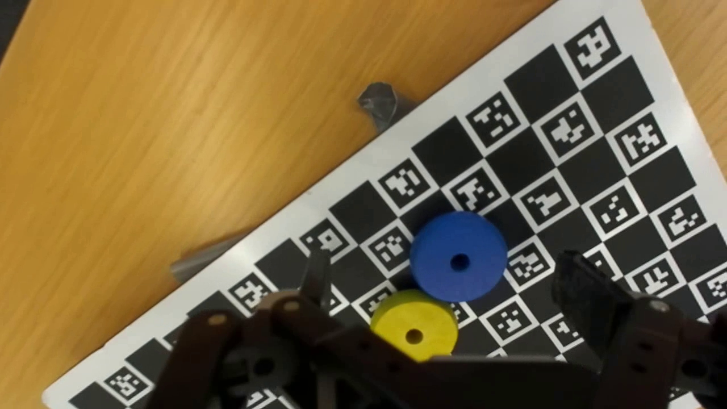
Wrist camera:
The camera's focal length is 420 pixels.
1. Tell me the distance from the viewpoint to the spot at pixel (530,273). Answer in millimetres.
Estimated at 179 mm.
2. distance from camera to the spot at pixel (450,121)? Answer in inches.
The camera is 6.2 in from the spot at pixel (450,121).
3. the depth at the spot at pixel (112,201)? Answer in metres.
The depth is 0.181 m.
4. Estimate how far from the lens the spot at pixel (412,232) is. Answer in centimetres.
Somewhere near 17.2 cm.
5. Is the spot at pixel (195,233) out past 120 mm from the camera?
yep
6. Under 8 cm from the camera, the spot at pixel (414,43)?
nope
